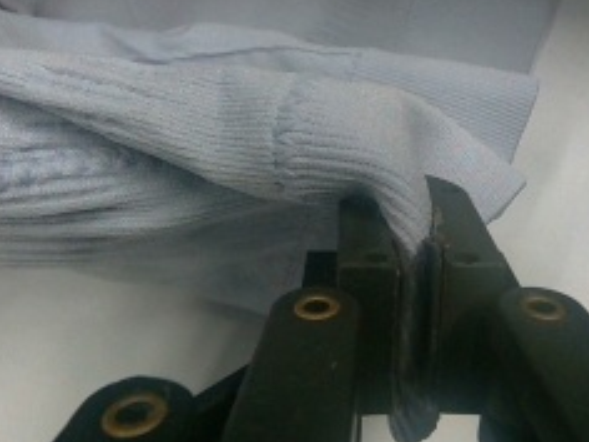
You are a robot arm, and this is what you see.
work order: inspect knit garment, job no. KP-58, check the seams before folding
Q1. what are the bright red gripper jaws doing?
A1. the gripper jaws are actually black, and they're pinching some fabric.

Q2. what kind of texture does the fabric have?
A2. fine ribbed lines

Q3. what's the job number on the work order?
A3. KP-58

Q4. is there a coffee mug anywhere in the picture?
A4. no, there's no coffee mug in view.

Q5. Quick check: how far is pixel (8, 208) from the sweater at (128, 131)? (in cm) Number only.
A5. 3.4

